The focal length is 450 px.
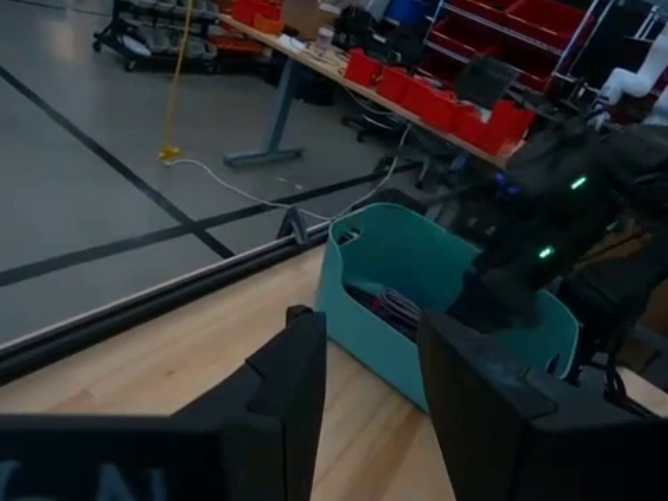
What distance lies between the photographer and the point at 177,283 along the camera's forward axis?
48.5 centimetres

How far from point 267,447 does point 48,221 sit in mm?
2111

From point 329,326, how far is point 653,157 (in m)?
0.343

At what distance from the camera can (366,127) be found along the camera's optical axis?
4.128 m

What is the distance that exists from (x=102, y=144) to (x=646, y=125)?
8.633 feet

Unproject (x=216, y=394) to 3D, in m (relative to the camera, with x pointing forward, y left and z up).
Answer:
(0.065, 0.017, -0.021)

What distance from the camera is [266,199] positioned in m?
2.579

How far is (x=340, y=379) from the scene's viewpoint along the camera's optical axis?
470 millimetres

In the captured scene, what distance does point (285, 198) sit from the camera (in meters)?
2.673

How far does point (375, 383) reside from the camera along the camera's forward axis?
481 millimetres

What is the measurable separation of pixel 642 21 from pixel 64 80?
3.947m

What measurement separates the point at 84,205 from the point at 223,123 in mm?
1529

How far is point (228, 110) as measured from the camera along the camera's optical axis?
11.689ft

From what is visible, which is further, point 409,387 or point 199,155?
point 199,155

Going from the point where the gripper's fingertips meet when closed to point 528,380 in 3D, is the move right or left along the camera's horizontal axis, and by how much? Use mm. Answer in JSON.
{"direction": "right", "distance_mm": 20}

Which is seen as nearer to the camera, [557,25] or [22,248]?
[22,248]

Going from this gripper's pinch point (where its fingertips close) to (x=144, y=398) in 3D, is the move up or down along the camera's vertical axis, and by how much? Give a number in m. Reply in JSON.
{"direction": "down", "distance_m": 0.104}

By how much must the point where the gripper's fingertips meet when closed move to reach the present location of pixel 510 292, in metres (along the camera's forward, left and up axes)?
(0.287, -0.145, -0.017)

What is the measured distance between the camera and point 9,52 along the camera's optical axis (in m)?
3.081

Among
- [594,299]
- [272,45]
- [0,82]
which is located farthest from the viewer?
[0,82]

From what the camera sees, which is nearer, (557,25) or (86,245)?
(86,245)

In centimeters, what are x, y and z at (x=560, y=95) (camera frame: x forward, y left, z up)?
(337.3, -170.2, 116.8)

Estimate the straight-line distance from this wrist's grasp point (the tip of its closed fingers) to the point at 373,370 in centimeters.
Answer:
39.7

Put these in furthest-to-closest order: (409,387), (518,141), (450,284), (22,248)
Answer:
(518,141) → (22,248) → (450,284) → (409,387)

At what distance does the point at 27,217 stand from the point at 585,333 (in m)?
2.001

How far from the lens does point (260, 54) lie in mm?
4572

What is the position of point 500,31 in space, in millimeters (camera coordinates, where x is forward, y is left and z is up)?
(3522, -1304, 1720)
